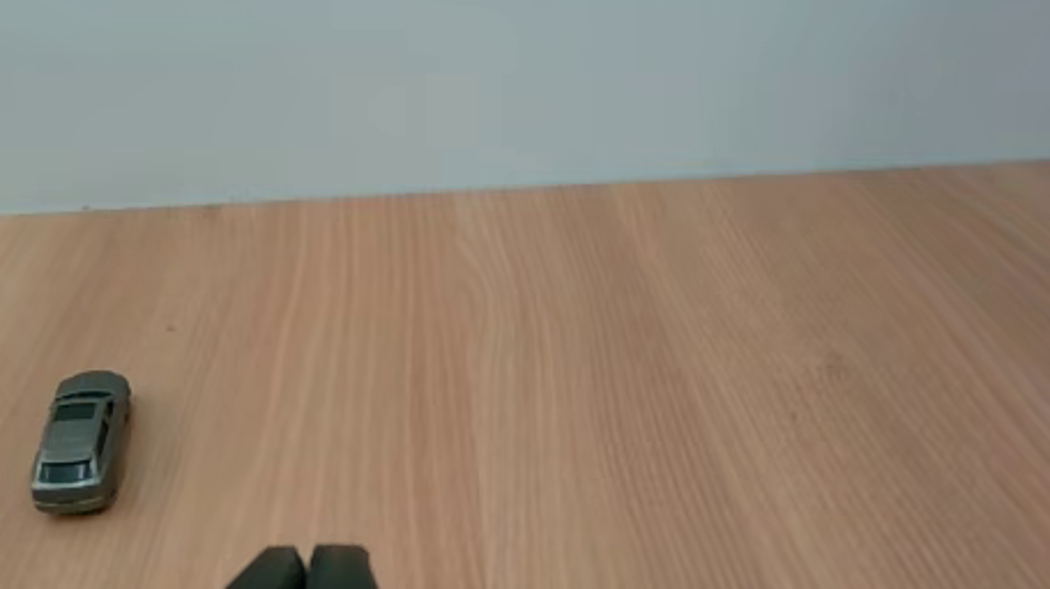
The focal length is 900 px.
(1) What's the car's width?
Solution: 28 mm
